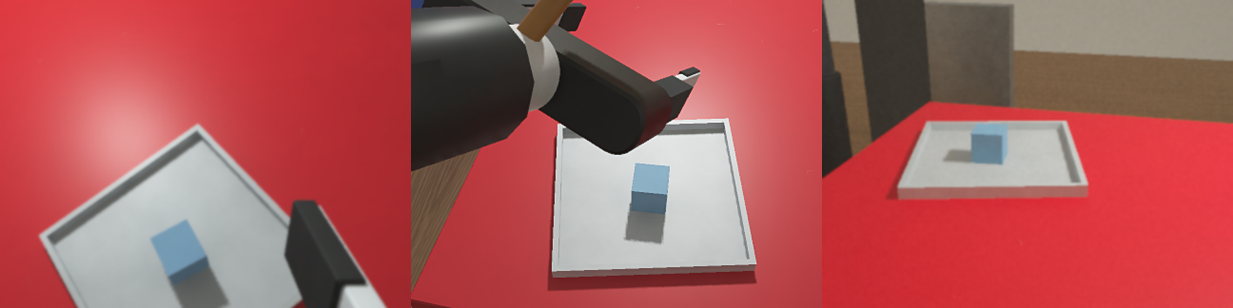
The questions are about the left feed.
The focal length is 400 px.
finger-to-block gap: 28.4 centimeters
